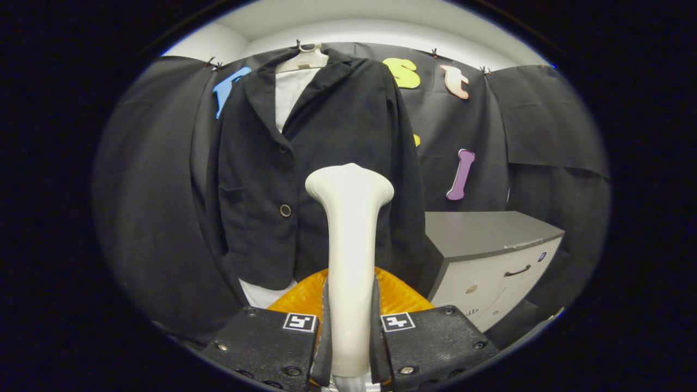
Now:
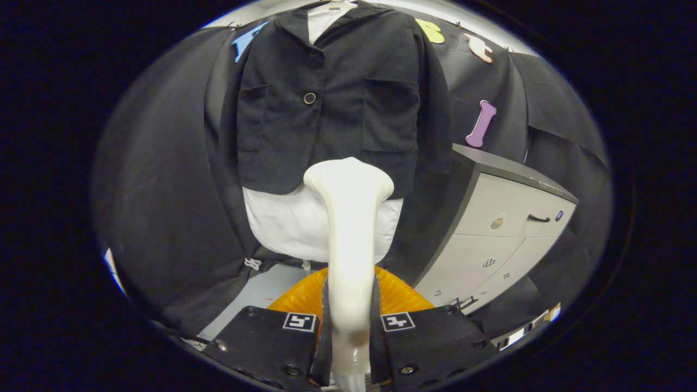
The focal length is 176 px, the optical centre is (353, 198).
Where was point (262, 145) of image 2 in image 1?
[250, 249]
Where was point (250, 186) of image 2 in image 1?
[244, 279]
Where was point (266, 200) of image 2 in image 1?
[260, 290]
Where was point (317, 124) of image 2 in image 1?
[295, 238]
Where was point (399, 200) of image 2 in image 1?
hidden
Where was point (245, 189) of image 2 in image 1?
[241, 281]
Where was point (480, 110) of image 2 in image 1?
[458, 161]
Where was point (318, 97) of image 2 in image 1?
[293, 211]
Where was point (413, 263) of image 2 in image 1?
hidden
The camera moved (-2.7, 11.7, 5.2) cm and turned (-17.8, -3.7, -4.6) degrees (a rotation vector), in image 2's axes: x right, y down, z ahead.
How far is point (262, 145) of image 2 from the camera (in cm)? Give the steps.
In image 1: (250, 249)
Lens distortion: too large to triangulate
Depth ≈ 27.9 cm
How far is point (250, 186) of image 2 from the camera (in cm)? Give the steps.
In image 1: (244, 279)
Lens distortion: too large to triangulate
Depth ≈ 30.2 cm
